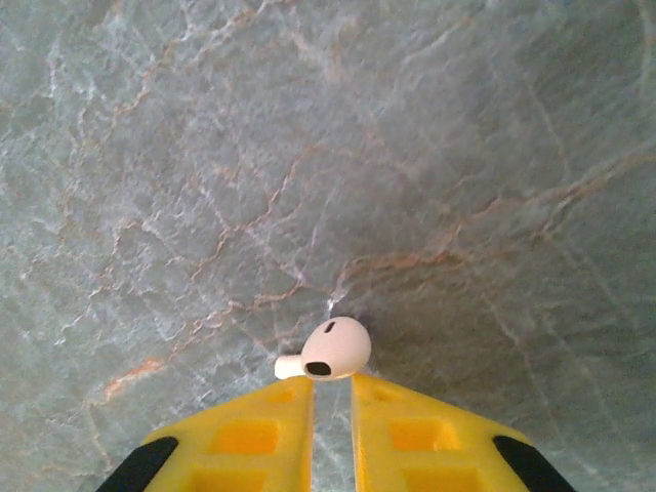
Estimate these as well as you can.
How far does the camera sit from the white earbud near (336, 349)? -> 0.087m
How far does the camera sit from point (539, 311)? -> 0.074m
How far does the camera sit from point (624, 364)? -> 0.071m
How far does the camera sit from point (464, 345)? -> 0.084m
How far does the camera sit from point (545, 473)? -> 0.055m
